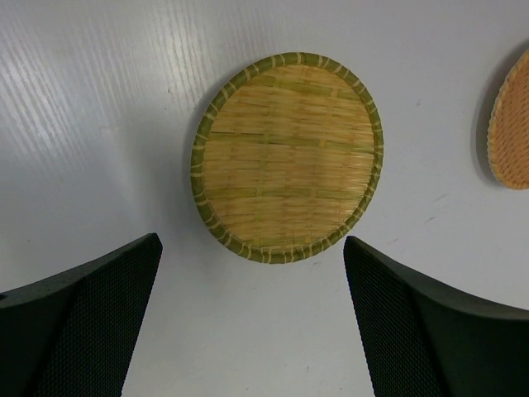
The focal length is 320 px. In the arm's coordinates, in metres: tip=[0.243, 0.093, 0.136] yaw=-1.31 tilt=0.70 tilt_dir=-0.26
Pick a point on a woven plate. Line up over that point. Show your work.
Woven plate: at (287, 153)
Going straight down, the gripper lands at: (200, 186)
Gap right in the picture ~ 0.078 m
Gap up in the picture ~ 0.020 m
Picture right, in the arm's axes = (cos(yaw), sin(yaw)) = (cos(-1.31), sin(-1.31)) = (0.258, -0.966)
Picture up, in the arm's axes = (-sin(yaw), cos(yaw)) = (0.966, 0.258)
Move = gap right * picture right + gap up * picture up = 0.078 * (0.258, -0.966) + 0.020 * (0.966, 0.258) = (0.039, -0.070) m
Target = tip + move = (0.243, 0.093) + (0.039, -0.070) = (0.282, 0.023) m
Length of the move = sqrt(0.039**2 + (-0.070)**2) = 0.080 m
Lined up to begin with (within 0.02 m)? 0.080 >= 0.02, so no
